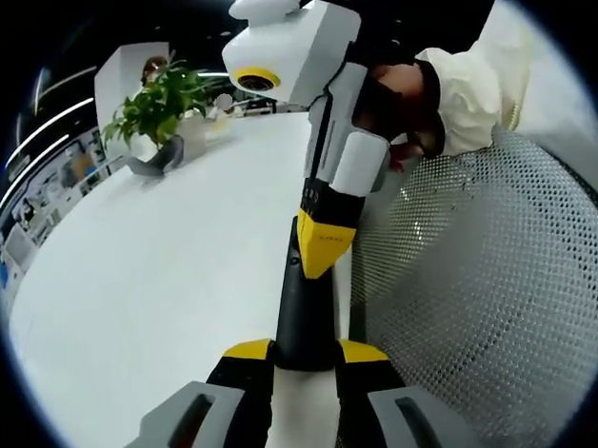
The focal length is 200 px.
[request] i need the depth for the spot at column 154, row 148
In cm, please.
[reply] 46.4 cm or so.
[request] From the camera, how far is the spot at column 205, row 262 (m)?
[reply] The depth is 0.185 m.
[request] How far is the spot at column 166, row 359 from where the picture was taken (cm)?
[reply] 10.3 cm.
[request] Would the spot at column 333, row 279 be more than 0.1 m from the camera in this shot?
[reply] yes
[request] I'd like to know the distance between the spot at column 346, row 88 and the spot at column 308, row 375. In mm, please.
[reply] Estimated: 162 mm.
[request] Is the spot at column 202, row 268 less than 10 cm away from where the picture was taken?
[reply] no
